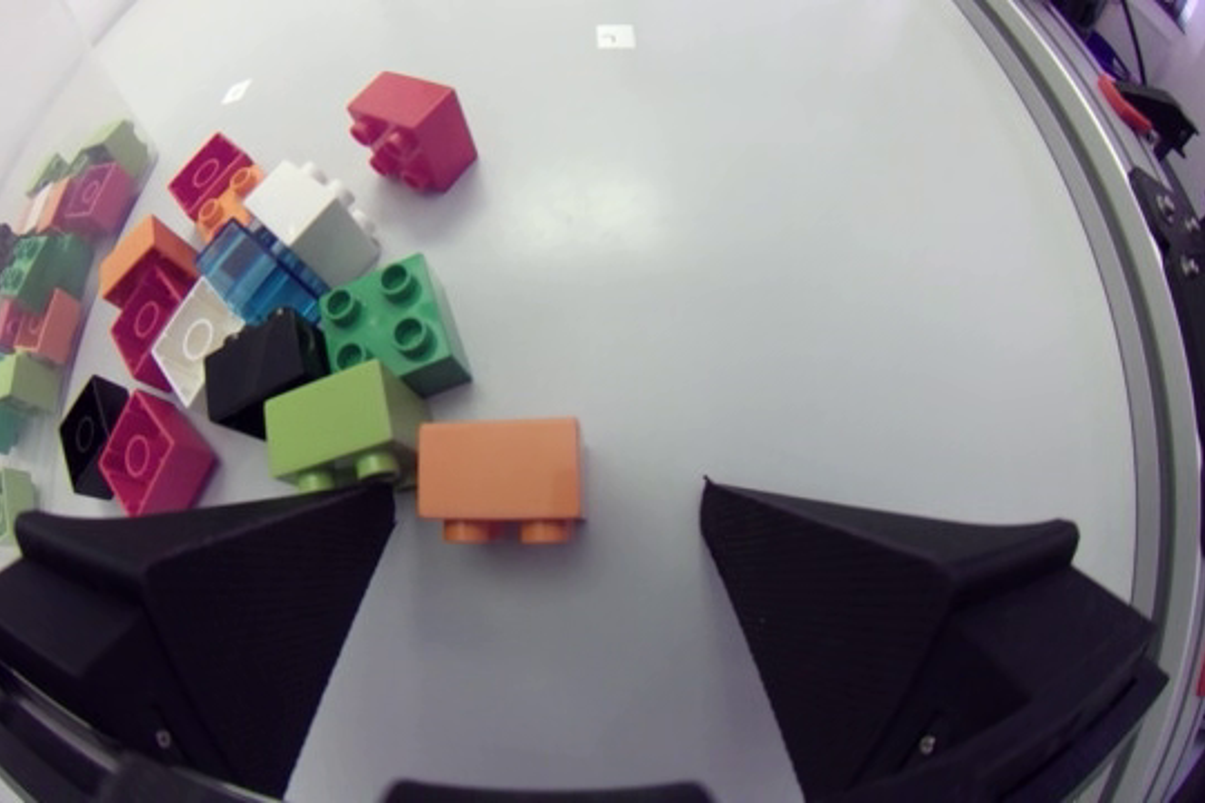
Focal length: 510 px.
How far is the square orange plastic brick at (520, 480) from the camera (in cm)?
9.8
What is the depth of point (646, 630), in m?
0.107
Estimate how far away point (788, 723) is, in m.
0.061
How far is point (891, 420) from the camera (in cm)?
11.5
